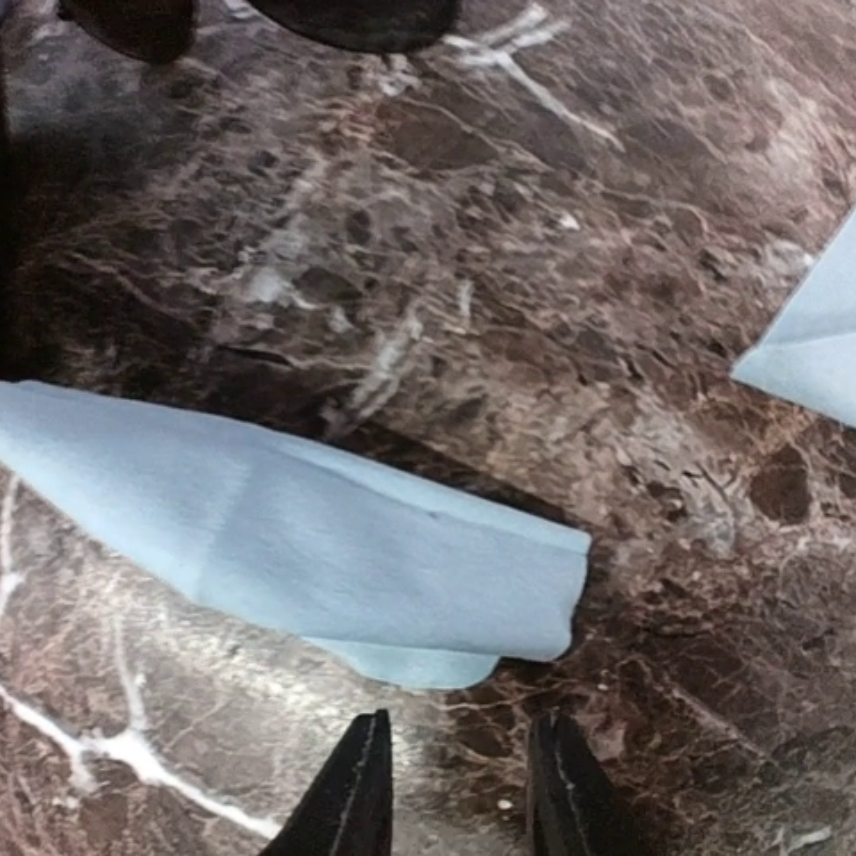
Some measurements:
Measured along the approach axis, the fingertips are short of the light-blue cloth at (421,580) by 1 inch.
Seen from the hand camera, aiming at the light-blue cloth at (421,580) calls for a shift up.
